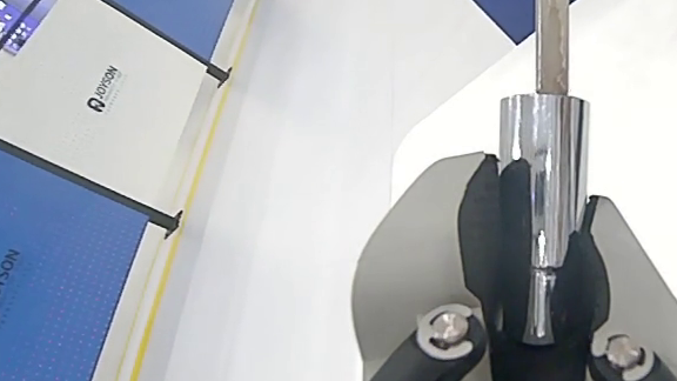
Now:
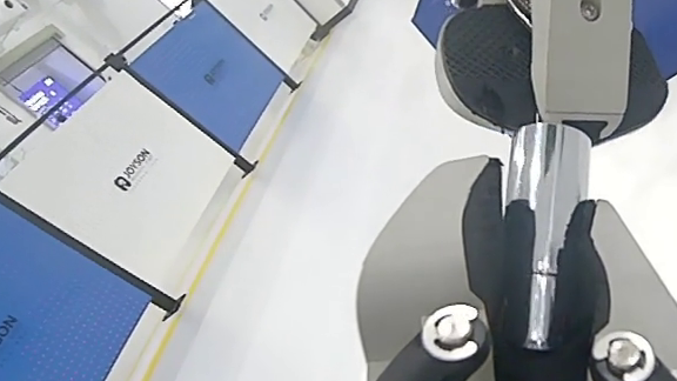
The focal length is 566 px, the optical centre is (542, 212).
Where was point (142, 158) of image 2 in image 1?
[111, 75]
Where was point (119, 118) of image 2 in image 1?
[79, 35]
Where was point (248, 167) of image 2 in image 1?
[222, 75]
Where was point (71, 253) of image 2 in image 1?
[58, 181]
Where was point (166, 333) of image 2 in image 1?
[170, 251]
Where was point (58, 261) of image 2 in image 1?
[47, 191]
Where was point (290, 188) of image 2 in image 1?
[269, 94]
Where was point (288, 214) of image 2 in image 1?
[272, 121]
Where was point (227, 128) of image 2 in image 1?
[193, 35]
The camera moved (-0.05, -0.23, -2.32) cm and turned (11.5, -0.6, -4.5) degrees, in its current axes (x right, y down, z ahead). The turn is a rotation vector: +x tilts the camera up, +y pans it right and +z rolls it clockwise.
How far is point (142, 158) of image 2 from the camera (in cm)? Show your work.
In image 1: (111, 75)
Lens distortion: too large to triangulate
Depth ~ 353.1 cm
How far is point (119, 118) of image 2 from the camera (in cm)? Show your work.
In image 1: (79, 35)
Lens distortion: too large to triangulate
Depth ~ 349.6 cm
